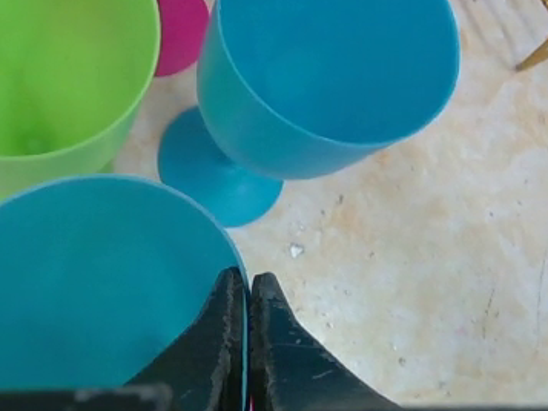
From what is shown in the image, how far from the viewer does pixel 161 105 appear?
13.48 inches

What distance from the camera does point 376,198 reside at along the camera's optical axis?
372mm

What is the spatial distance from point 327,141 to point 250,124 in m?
0.029

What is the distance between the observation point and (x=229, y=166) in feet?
1.113

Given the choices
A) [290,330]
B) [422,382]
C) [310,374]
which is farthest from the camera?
[422,382]

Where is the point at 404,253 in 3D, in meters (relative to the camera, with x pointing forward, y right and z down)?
(0.370, 0.079, 0.029)

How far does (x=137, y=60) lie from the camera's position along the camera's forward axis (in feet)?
0.625

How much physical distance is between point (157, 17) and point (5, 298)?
91 mm

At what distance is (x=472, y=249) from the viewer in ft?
1.264

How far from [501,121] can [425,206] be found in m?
0.090

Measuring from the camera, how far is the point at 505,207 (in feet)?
1.315

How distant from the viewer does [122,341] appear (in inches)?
7.31

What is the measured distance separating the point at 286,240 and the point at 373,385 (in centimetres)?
9.7

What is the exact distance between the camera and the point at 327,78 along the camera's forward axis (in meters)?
0.264

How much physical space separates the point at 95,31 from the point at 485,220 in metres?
0.279

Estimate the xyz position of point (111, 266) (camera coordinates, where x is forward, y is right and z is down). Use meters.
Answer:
(0.171, -0.047, 0.017)

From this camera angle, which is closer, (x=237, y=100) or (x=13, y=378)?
(x=13, y=378)

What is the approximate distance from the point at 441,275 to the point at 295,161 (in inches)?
7.98

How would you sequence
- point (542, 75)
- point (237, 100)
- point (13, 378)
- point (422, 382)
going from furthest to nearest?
point (542, 75) → point (422, 382) → point (237, 100) → point (13, 378)

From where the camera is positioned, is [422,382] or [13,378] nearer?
[13,378]

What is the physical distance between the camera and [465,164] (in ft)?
1.309

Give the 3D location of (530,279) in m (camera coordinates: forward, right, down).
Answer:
(0.394, 0.166, 0.048)

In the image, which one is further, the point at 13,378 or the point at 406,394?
the point at 406,394
